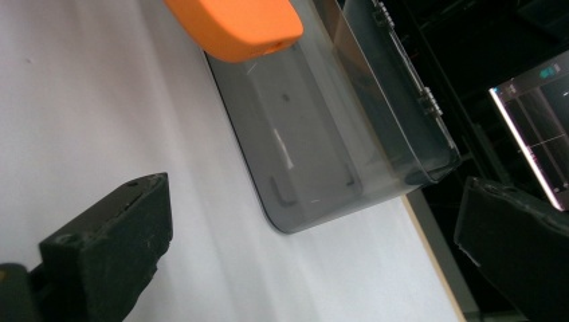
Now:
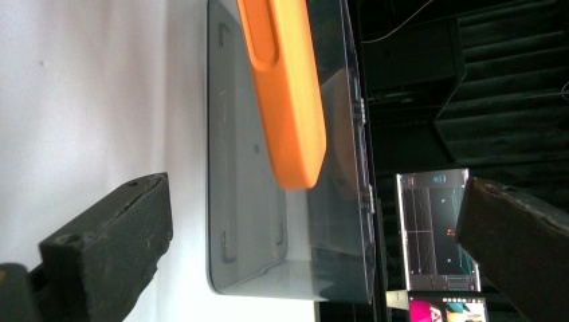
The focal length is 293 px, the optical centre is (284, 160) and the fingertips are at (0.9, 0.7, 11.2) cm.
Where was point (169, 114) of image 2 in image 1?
[172, 88]
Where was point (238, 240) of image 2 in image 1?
[293, 185]
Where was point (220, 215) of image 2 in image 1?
[261, 162]
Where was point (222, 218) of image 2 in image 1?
[264, 165]
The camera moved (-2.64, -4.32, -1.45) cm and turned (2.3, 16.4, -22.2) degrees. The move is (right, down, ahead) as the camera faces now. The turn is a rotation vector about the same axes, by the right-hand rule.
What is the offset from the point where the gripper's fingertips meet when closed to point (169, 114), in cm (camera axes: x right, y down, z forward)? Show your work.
In image 1: (172, 88)
Lens distortion: small
With the camera's turn undone = (172, 88) rotated by (-2.3, -16.4, 22.2) degrees = (107, 31)
Disparity in y = 31 - 114 = -83 px
Pixels from centre = 31 - 160 = -129 px
Depth = (focal length * move down - pixels from centre * move ahead) / disparity = (293 * (-4.32) - (-129) * (-1.45)) / (-83) = (-1265.76 - 187.05) / (-83) = -1452.81 / (-83) = 17.5 cm
Right of the camera = (x - centre x) * depth / focal length = (169 - 284) * 17.5 / 293 = -6.9 cm
Down from the camera = (y - centre y) * depth / focal length = (114 - 160) * 17.5 / 293 = -2.7 cm
From the fingertips = (right, down, depth) - fingertips = (-6.9, -2.7, 17.5) - (0.9, 0.7, 11.2) = (-7.8, -3.4, 6.3) cm
If I closed now, would that point be between the fingertips? no
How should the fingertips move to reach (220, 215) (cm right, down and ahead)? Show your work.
In image 1: (261, 162)
Lens distortion: small
With the camera's turn undone = (261, 162) rotated by (-2.3, -16.4, 22.2) degrees = (173, 148)
Disparity in y = 148 - 215 = -67 px
Pixels from centre = 148 - 160 = -12 px
Depth = (focal length * move down - pixels from centre * move ahead) / disparity = (293 * (-4.32) - (-12) * (-1.45)) / (-67) = (-1265.76 - 17.4) / (-67) = -1283.16 / (-67) = 19.2 cm
Right of the camera = (x - centre x) * depth / focal length = (220 - 284) * 19.2 / 293 = -4.2 cm
Down from the camera = (y - centre y) * depth / focal length = (215 - 160) * 19.2 / 293 = 3.6 cm
From the fingertips = (right, down, depth) - fingertips = (-4.2, 3.6, 19.2) - (0.9, 0.7, 11.2) = (-5.1, 2.9, 8.0) cm
If I closed now, would that point be between the fingertips? no
